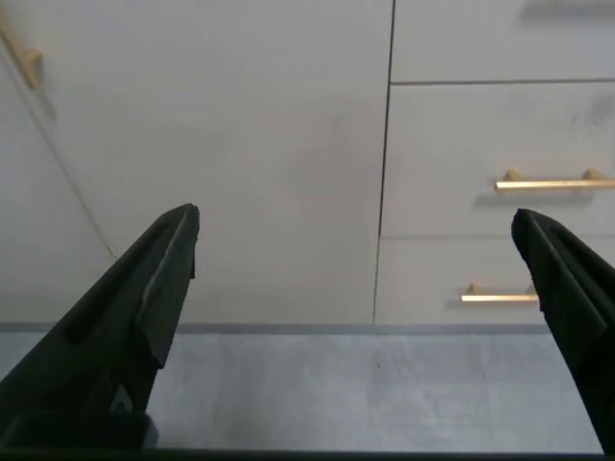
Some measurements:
<question>How far back from the lens is the drawers at (522, 128)? No need to be exact. Answer in a sentence.</question>
<answer>The drawers at (522, 128) sit about 16 inches away.</answer>
<question>Estimate depth: the spot at (387, 215). No need to be exact. Tell me briefly.</question>
<answer>About 20 inches from the camera.</answer>
<question>Range to the spot at (277, 240)? No need to be exact. Tell me briefly.</question>
<answer>Roughly 21 inches.</answer>
<question>Estimate the real-world distance between the spot at (277, 240) and the drawers at (522, 128). No need to be exact. Tell me briefly.</question>
<answer>12 inches or so.</answer>
<question>Where along the depth axis is the spot at (438, 348), counting from the camera? No need to be exact. Answer in a sentence.</question>
<answer>I'd say 28 inches.</answer>
